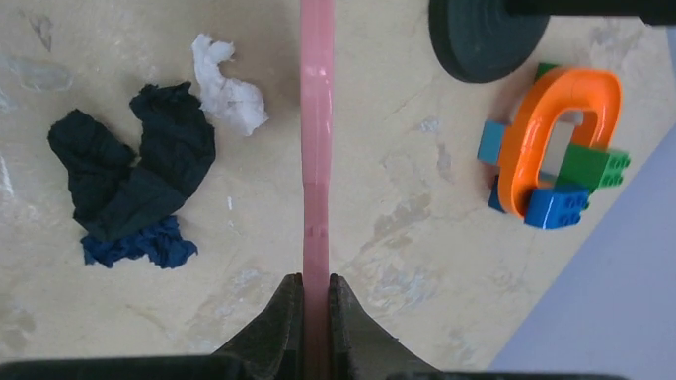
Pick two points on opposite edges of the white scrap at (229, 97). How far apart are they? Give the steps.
True span ~ 5.7 cm
Opposite edges: (196, 40), (251, 134)
Span in pixels = sqrt((251 - 196)**2 + (134 - 40)**2) = 109 px
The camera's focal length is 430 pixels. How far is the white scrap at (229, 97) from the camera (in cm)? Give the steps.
Depth = focal length * true span / span in pixels = 430 * 5.7 / 109 = 22.5 cm
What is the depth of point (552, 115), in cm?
33.0
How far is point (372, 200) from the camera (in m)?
0.324
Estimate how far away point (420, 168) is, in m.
0.334
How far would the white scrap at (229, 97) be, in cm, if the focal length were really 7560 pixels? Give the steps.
Depth = focal length * true span / span in pixels = 7560 * 5.7 / 109 = 395.3 cm
